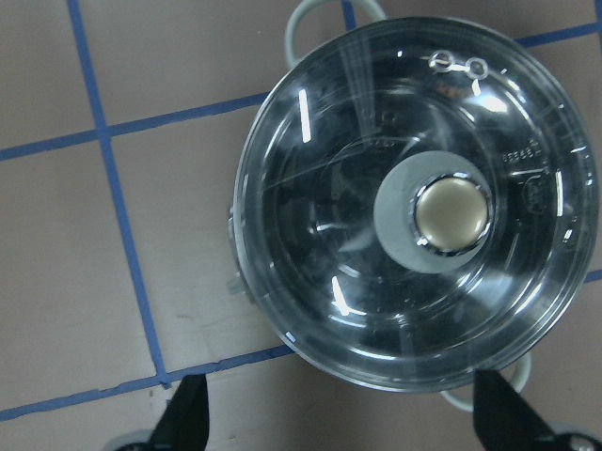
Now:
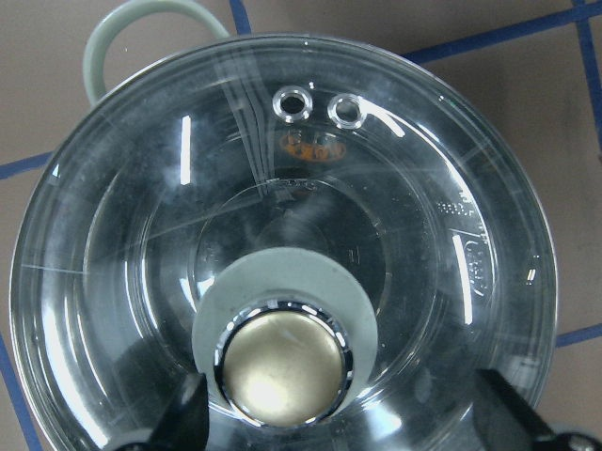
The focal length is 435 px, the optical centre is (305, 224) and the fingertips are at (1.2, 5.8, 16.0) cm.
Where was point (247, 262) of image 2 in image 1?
[410, 160]
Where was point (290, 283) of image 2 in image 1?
[440, 167]
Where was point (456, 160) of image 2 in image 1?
[534, 114]
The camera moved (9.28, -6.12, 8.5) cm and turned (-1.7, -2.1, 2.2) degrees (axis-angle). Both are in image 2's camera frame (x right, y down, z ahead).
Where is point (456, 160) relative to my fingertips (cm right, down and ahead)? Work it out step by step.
In image 1: (534, 114)
Lens distortion: small
Without the rotation = (534, 114) rotated by (1.7, 2.1, -2.2) degrees = (552, 88)
Disparity in x = 552 - 456 = 96 px
Pixels from centre = 552 - 305 = 247 px
Depth = (focal length * move right - pixels from centre * move ahead) / disparity = (435 * 9.28 - 247 * 8.5) / 96 = (4036.8 - 2099.5) / 96 = 1937.3 / 96 = 20.2 cm
Right of the camera = (x - centre x) * depth / focal length = (456 - 305) * 20.2 / 435 = 7.0 cm
Down from the camera = (y - centre y) * depth / focal length = (160 - 224) * 20.2 / 435 = -3.0 cm
From the fingertips = (right, down, depth) - fingertips = (7.0, -3.0, 20.2) - (1.2, 5.8, 16.0) = (5.8, -8.8, 4.2) cm
Is that point where the fingertips would close? no
